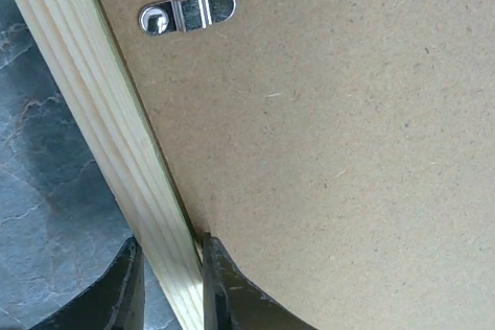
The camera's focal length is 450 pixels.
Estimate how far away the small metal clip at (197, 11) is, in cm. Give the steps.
Real span: about 2.6 cm
Endpoints: (139, 24), (235, 4)
Span in the image = sqrt((235 - 139)^2 + (24 - 4)^2) = 98 px
Depth = focal length * real span / span in the image = 450 * 2.6 / 98 = 11.9 cm
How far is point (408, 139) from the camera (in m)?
0.156
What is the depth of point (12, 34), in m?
0.117
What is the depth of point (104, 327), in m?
0.078
